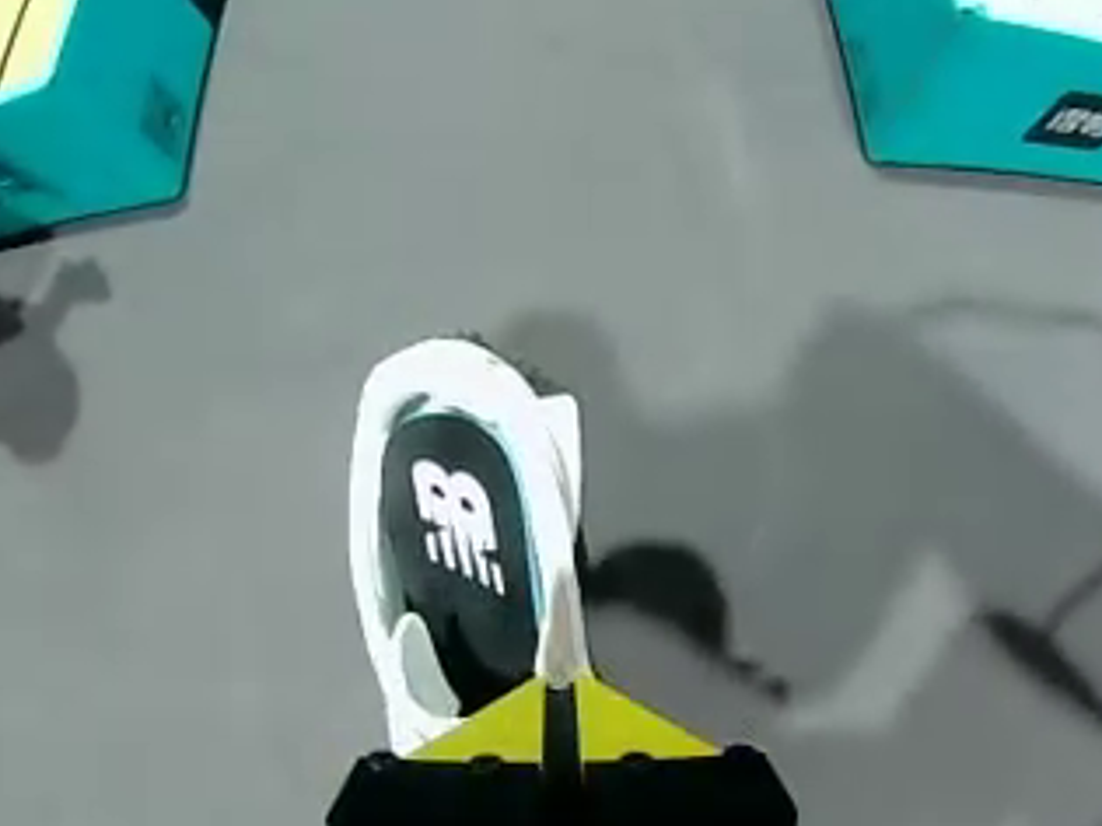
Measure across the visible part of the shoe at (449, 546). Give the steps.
Actual span ≈ 8.6 cm
Opposite edges: (350, 549), (574, 543)
Span in the image = sqrt((574 - 350)^2 + (549 - 543)^2) = 224 px
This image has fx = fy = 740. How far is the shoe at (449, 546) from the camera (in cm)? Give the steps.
Depth = focal length * actual span / span in the image = 740 * 8.6 / 224 = 28.4 cm
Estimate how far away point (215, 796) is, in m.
0.339
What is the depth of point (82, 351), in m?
0.385
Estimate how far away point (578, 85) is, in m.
0.386
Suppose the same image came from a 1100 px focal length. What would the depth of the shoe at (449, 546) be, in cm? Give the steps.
Depth = focal length * actual span / span in the image = 1100 * 8.6 / 224 = 42.2 cm
